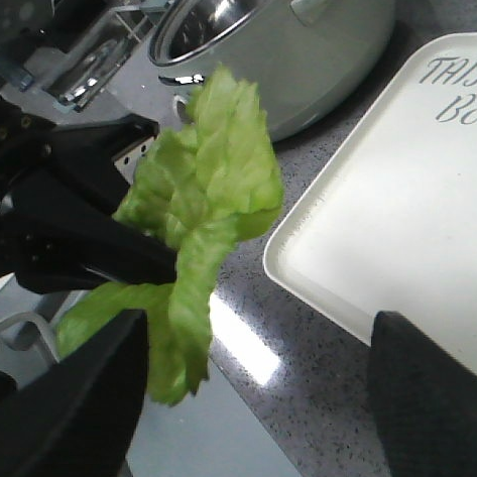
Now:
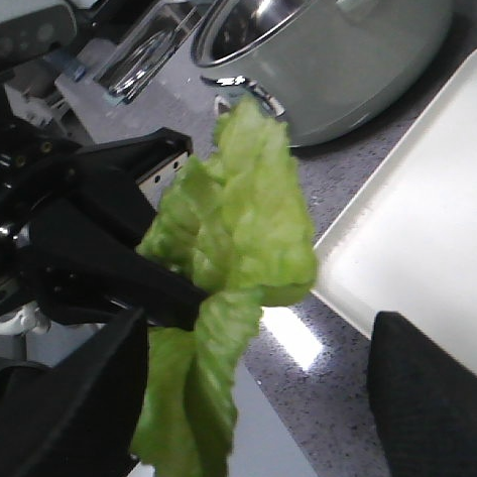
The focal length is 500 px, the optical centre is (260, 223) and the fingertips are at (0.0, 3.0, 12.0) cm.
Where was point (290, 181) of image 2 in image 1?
[260, 131]
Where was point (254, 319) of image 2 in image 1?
[231, 239]
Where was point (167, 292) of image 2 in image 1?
[143, 253]
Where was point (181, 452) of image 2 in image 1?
[161, 374]
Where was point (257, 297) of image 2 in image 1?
[233, 222]
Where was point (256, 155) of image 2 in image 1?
[230, 113]
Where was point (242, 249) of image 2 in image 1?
[214, 201]
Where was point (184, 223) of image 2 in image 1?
[158, 189]
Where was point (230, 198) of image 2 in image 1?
[204, 156]
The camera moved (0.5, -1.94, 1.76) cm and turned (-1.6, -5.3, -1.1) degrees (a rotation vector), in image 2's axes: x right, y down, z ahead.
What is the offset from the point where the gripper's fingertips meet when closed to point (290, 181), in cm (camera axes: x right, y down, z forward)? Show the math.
In image 1: (260, 131)
Lens distortion: small
Corrected for the turn = (260, 131) rotated by (1.6, 5.3, 1.1) degrees = (308, 116)
Disparity in y = 116 - 181 = -65 px
Pixels from centre = 116 - 223 = -107 px
Depth = (focal length · move down - pixels from centre · move ahead) / disparity = (500 · (-1.94) - (-107) · 1.76) / (-65) = (-970 - (-188.32)) / (-65) = -781.68 / (-65) = 12.0 cm
Right of the camera = (x - centre x) · depth / focal length = (290 - 260) · 12.0 / 500 = 0.7 cm
Down from the camera = (y - centre y) · depth / focal length = (181 - 223) · 12.0 / 500 = -1.0 cm
Offset = (right, down, depth) - fingertips = (0.7, -1.0, 12.0) - (0.0, 3.0, 12.0) = (0.7, -4.0, 0.0) cm
Would closing now pinch that exact spot? no
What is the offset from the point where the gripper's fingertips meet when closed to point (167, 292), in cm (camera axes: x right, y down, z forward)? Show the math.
In image 1: (143, 253)
Lens distortion: small
Corrected for the turn = (143, 253) rotated by (1.6, 5.3, 1.1) degrees = (191, 237)
Disparity in y = 237 - 292 = -55 px
Pixels from centre = 237 - 223 = 14 px
Depth = (focal length · move down - pixels from centre · move ahead) / disparity = (500 · (-1.94) - 14 · 1.76) / (-55) = (-970 - 24.64) / (-55) = -994.64 / (-55) = 18.1 cm
Right of the camera = (x - centre x) · depth / focal length = (167 - 260) · 18.1 / 500 = -3.4 cm
Down from the camera = (y - centre y) · depth / focal length = (292 - 223) · 18.1 / 500 = 2.5 cm
Offset = (right, down, depth) - fingertips = (-3.4, 2.5, 18.1) - (0.0, 3.0, 12.0) = (-3.4, -0.5, 6.1) cm
Would closing now pinch that exact spot? no
